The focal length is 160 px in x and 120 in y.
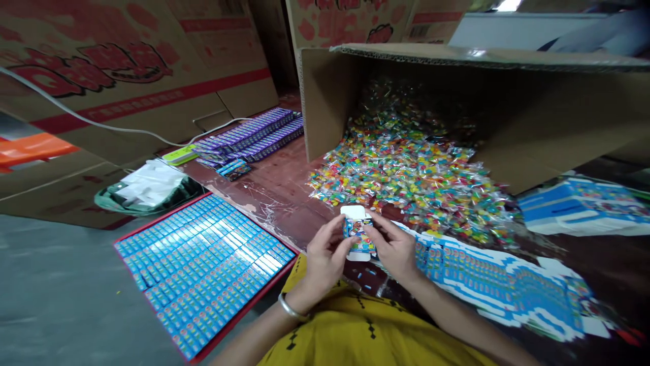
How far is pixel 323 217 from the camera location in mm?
418

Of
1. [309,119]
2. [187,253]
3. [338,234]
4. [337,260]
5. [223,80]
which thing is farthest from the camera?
[223,80]

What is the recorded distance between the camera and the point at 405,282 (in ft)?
0.816

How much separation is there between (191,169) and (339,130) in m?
0.547

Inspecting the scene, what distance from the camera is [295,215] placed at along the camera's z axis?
422mm

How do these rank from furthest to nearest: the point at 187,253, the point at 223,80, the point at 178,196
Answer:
the point at 178,196, the point at 223,80, the point at 187,253

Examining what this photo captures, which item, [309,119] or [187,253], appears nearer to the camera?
[309,119]

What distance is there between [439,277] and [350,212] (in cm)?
25.5

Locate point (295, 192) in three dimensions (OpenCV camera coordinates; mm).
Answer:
(-98, 41, 476)

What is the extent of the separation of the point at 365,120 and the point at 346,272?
594 millimetres

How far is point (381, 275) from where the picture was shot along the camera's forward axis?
328mm

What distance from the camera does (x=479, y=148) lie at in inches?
18.01

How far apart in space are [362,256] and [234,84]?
0.918 metres

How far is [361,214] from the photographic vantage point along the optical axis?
0.293 meters

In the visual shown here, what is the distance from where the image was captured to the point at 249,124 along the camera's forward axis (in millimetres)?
573

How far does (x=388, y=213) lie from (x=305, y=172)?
0.302m

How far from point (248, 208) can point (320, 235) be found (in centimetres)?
27.0

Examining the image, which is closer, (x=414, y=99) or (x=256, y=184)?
(x=256, y=184)

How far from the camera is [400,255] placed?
0.250 metres

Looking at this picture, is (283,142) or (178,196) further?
(178,196)

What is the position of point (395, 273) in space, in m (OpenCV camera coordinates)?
(0.106, 0.193, 0.252)

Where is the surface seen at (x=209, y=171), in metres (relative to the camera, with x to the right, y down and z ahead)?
(-0.414, -0.047, 0.556)

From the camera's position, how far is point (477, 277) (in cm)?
31.6
